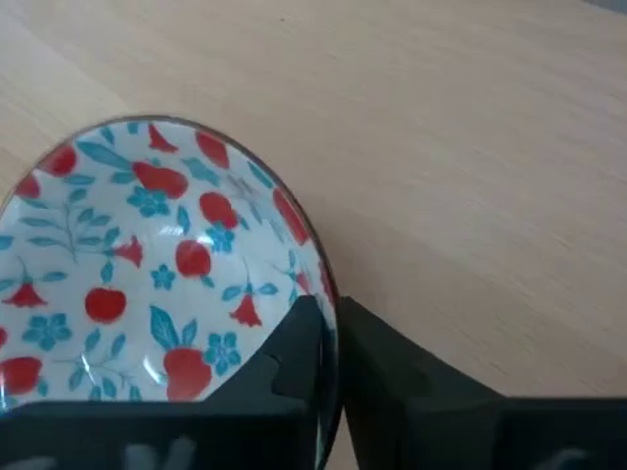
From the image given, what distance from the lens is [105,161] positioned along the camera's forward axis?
123 millimetres

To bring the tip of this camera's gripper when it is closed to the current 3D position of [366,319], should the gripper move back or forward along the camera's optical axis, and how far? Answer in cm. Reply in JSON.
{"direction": "back", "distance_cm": 1.9}

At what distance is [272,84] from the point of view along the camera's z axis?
16.5cm

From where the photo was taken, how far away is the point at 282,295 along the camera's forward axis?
12.1 cm

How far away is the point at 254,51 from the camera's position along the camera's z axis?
17.0 cm

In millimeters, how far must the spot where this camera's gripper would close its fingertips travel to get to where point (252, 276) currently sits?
29

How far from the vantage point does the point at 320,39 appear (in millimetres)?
160

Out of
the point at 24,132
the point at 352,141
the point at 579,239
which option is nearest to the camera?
the point at 579,239

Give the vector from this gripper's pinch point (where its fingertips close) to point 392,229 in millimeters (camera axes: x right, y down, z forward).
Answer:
(23, -21, 31)

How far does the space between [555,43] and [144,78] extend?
0.163m

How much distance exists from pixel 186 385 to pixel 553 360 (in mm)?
107

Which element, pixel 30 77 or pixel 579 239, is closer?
pixel 579 239

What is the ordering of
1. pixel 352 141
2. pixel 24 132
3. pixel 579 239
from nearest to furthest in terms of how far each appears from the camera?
1. pixel 579 239
2. pixel 352 141
3. pixel 24 132

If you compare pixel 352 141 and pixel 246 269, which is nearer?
pixel 246 269

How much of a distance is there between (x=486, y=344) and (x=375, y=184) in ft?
0.196

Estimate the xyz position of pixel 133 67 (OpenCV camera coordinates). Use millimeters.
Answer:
(-85, -79, 194)

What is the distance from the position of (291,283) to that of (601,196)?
0.292 ft

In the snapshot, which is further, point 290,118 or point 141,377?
point 290,118

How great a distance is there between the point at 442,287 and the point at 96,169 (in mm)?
112

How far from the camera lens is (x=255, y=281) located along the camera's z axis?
12.7 cm

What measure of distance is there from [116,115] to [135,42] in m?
0.036

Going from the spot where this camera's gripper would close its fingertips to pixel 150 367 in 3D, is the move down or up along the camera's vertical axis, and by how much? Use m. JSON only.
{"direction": "down", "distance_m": 0.024}

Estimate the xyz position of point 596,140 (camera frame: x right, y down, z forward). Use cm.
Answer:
(7.9, -2.7, 12.4)

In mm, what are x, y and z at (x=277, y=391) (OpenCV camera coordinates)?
(-5, 23, 61)

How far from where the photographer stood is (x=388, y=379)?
66mm

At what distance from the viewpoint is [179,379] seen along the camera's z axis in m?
0.131

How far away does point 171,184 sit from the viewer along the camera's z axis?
0.126 meters
